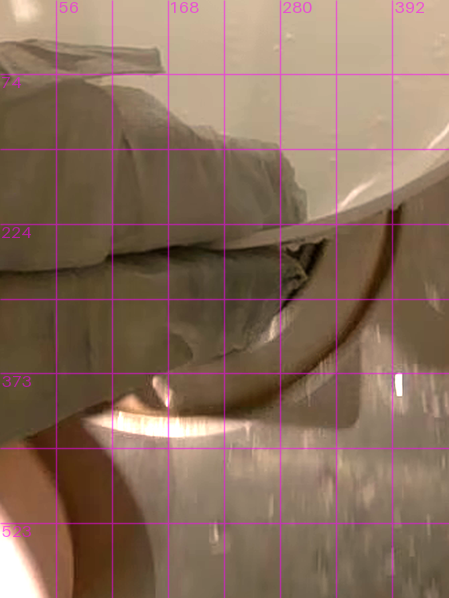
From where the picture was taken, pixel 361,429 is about 0.236 meters away.
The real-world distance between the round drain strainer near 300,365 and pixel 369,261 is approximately 0.033 meters.
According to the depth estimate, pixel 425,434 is 0.233 meters from the camera.
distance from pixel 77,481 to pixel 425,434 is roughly 0.095 meters
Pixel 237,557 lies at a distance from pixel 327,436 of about 0.043 meters.
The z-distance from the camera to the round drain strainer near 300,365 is 0.233 meters.
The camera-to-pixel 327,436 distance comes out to 0.237 meters.
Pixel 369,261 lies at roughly 0.224 meters from the camera.
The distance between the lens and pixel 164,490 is 0.248 meters.
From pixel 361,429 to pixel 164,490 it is 0.056 meters.
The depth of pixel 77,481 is 0.249 meters.
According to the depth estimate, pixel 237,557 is 0.249 meters from the camera.
